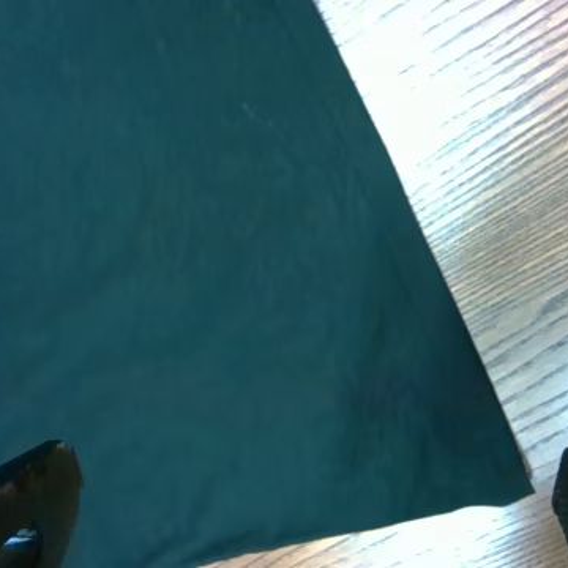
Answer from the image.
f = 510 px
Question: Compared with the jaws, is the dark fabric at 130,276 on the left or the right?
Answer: left

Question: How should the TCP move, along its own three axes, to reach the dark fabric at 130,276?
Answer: 0.113 m to the left, 0.053 m down and 0.206 m forward

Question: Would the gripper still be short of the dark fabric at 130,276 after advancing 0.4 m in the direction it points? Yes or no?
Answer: no

